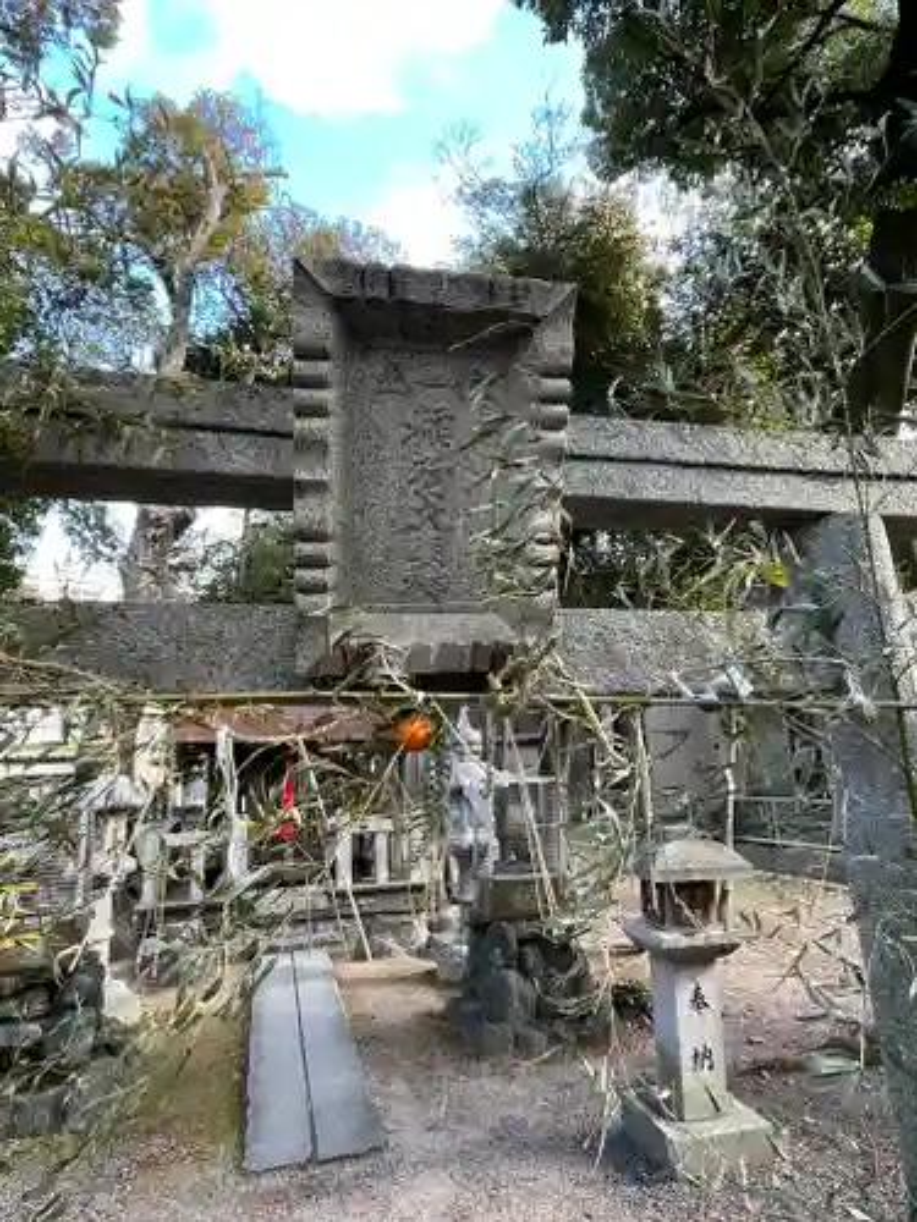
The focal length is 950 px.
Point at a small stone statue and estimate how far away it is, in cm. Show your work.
Position in the image: (470, 807)
Edges: (463, 707), (470, 903)
Span in pixels = sqrt((470 - 463)^2 + (903 - 707)^2) = 196 px
True span ≈ 93.4 cm
Distance = focal length * true span / span in pixels = 950 * 93.4 / 196 = 452.7 cm
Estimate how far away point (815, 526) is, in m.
2.608
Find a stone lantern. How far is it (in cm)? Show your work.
Position in the image: (690, 1013)
Edges: (683, 841), (698, 1174)
Span in pixels = sqrt((698 - 683)^2 + (1174 - 841)^2) = 333 px
True span ≈ 118.8 cm
Distance = focal length * true span / span in pixels = 950 * 118.8 / 333 = 338.9 cm
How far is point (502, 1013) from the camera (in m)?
4.362
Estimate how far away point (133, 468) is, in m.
2.195
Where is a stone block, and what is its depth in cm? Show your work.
Position in the image: (698, 1137)
Edges: (622, 1125), (776, 1152)
Span in pixels = sqrt((776 - 622)^2 + (1152 - 1125)^2) = 156 px
True span ≈ 52.7 cm
Distance = focal length * true span / span in pixels = 950 * 52.7 / 156 = 320.9 cm
